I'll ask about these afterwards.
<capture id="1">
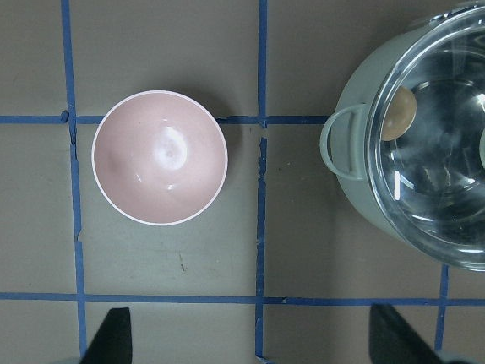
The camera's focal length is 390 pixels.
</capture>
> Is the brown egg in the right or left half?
Right
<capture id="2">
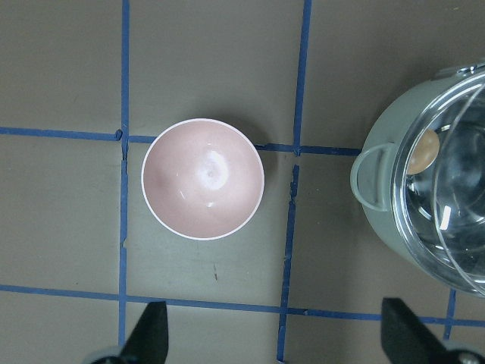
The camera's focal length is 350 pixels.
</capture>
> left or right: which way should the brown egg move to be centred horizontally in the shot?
Left
